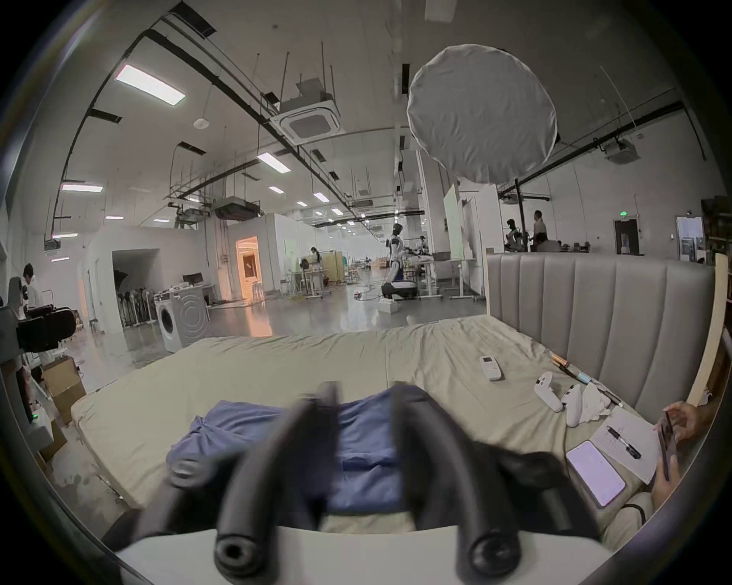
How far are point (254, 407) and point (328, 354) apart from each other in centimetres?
41.9

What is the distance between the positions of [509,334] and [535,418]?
1.674 ft

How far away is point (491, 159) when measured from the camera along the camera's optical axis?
0.934 meters

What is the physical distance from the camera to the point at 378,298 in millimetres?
4726

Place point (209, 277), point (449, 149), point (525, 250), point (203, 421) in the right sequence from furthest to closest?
point (209, 277)
point (525, 250)
point (449, 149)
point (203, 421)

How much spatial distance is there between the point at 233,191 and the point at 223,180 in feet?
2.543

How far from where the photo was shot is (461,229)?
3.616 metres

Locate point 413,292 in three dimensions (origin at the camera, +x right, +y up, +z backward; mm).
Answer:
(908, -1, -4145)

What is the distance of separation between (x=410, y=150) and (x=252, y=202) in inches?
235.18

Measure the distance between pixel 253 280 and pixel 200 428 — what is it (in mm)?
7798

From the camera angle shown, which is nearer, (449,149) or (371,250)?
(449,149)

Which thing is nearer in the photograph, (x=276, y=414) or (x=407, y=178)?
(x=276, y=414)

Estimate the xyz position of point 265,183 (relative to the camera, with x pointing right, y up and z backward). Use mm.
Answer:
(-3957, 4260, -7186)

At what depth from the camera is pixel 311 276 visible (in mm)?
6413

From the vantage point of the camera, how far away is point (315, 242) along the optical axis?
7781 mm

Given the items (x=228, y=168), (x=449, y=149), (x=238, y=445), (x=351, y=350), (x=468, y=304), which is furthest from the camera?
(x=228, y=168)

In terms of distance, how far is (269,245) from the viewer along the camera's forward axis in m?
6.994

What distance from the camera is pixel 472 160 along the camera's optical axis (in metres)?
1.006

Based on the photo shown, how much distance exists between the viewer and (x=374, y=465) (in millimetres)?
333

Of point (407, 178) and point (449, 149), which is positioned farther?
point (407, 178)

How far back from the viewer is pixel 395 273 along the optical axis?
424.3 cm

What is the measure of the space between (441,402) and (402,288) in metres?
3.661

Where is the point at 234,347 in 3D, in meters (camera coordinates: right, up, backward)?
(-0.758, -0.318, -1.070)
